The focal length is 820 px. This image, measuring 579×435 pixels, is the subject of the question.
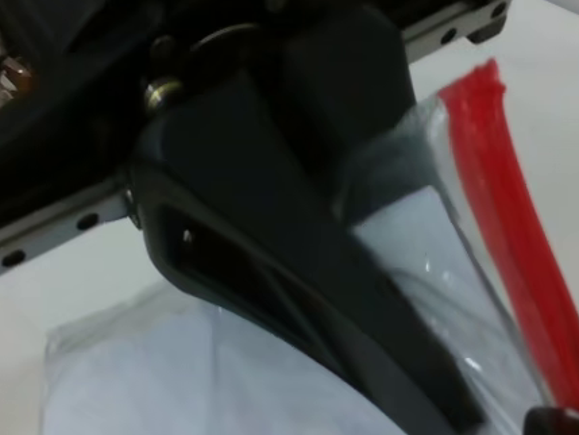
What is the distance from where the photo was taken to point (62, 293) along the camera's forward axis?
1.469ft

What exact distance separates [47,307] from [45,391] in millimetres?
63

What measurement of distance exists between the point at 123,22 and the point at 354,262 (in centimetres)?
6.3

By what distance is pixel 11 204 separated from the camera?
0.509ft

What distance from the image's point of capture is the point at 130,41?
0.15 m

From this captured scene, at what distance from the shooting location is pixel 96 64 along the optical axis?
0.505ft

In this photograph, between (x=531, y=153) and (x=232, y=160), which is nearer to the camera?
(x=232, y=160)

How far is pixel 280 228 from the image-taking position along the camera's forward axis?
0.467ft

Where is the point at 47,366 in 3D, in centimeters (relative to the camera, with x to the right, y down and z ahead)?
(-12.0, 7.4, 40.5)

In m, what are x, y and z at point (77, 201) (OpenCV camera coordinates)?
(-0.042, -0.003, 0.163)

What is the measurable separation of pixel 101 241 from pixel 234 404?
0.16 meters

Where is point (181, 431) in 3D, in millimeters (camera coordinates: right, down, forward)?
(-47, 93, 351)

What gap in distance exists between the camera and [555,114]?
16.72 inches

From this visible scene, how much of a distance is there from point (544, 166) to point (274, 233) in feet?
0.94

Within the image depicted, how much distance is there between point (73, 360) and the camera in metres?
0.40

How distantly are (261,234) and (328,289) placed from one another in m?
0.01

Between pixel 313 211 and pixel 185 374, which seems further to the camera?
pixel 185 374

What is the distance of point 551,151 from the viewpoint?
0.41m

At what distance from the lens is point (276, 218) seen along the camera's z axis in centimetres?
14.3

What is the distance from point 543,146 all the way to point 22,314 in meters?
0.29
